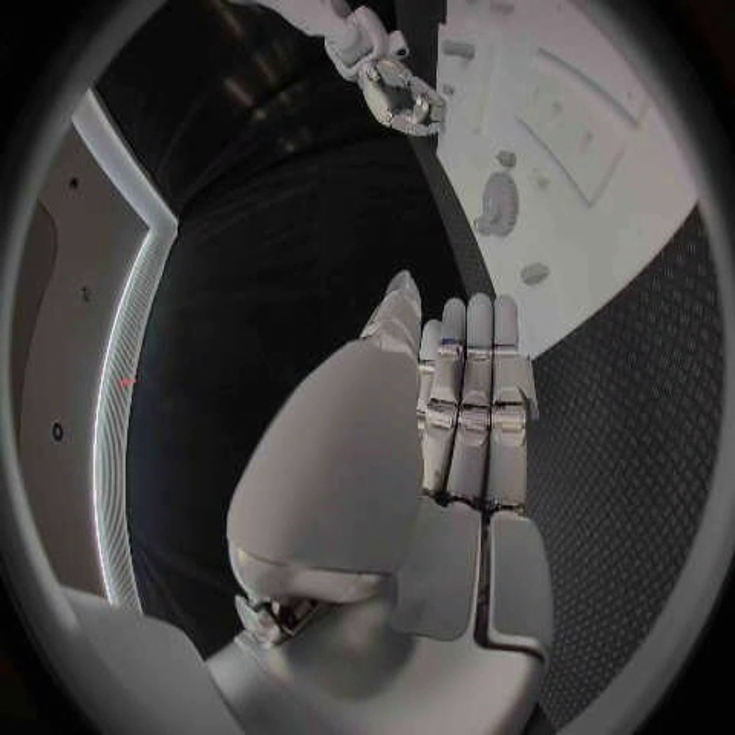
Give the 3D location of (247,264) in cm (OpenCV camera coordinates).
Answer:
(-62.5, -43.0, 90.0)

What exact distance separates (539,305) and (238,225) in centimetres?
143.0

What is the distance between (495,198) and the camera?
0.660 ft

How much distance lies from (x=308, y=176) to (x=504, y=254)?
1.22m

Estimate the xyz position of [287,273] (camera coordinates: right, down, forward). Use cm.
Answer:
(-36.8, -34.0, 84.0)

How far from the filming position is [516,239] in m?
0.19

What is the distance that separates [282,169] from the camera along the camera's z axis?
3.453 feet

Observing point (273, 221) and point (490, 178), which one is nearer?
point (490, 178)

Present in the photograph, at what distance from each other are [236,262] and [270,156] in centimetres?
63.7

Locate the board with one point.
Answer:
[642,201]

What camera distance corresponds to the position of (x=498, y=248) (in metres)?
0.23

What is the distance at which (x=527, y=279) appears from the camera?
17.6 cm

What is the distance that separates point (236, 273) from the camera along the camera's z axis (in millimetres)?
892

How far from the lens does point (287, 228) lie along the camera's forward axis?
0.91 meters

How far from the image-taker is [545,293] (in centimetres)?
16.5

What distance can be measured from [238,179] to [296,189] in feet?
1.71
